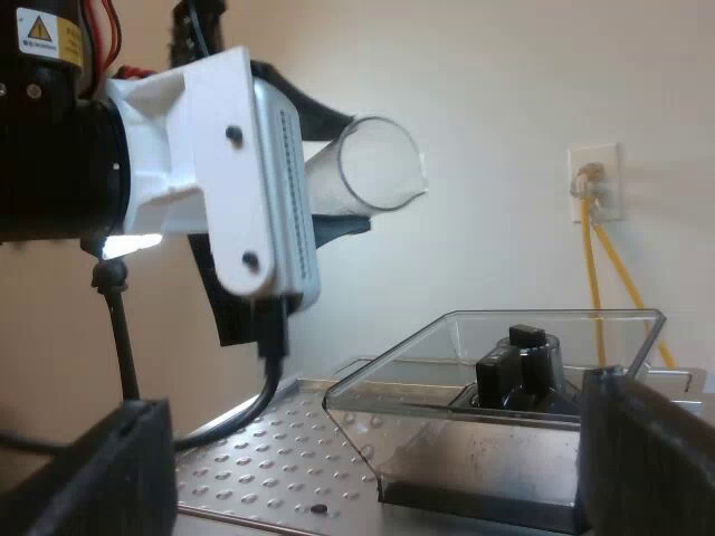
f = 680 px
- How far is the bean hopper @ [503, 380] from where the picture was taken?
- 13.0 inches
- What distance separates the surface at [226, 223] from the camera?
- 9.6 inches
- How far is the surface at [337, 115] from me, looking through this camera?
- 13.7 inches
- How far into the scene is the surface at [155, 510], counting from the camera?
- 3.9 inches
- Next: the surface at [544, 194] or the surface at [79, 357], which is closer to the camera?
- the surface at [544, 194]
